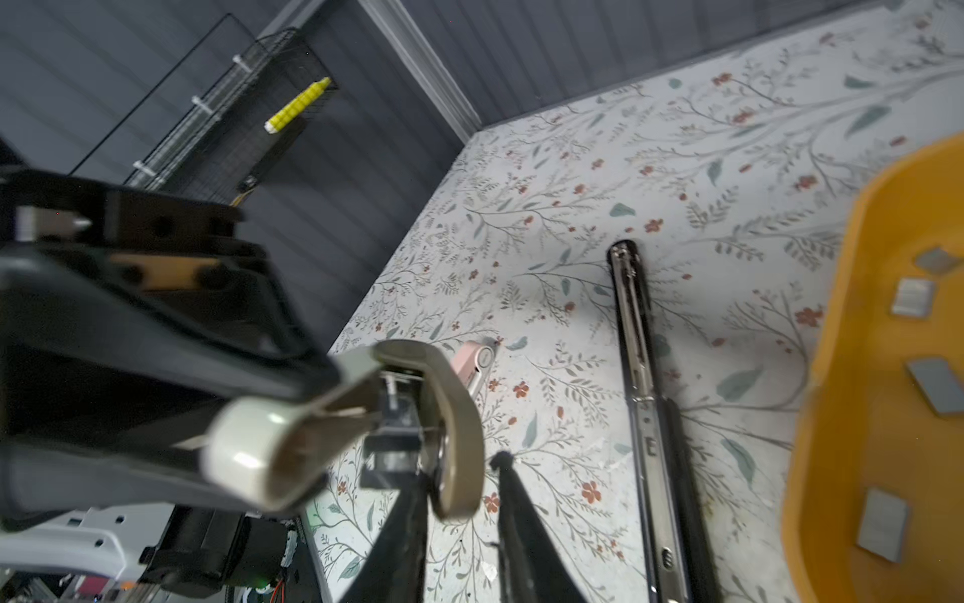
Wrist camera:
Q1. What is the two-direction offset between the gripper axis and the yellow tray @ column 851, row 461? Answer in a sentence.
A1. Move the gripper 0.197 m to the right and 0.060 m down.

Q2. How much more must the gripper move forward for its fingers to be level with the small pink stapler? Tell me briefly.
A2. About 0.232 m along the axis.

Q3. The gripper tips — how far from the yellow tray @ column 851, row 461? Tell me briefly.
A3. About 0.213 m from the yellow tray.

